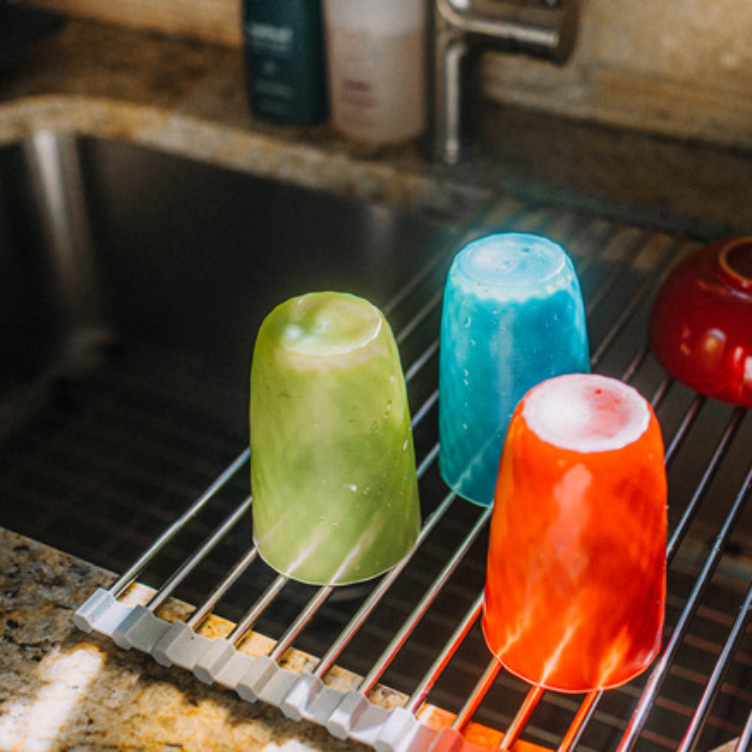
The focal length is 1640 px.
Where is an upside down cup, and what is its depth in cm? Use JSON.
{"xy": [579, 536], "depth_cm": 67.4}
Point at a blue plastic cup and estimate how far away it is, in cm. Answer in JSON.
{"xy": [502, 349], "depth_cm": 76.7}
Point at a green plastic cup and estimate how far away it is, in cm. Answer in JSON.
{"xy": [332, 443], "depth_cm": 72.4}
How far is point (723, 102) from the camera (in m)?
1.10
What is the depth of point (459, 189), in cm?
107.2
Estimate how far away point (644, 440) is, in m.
0.67
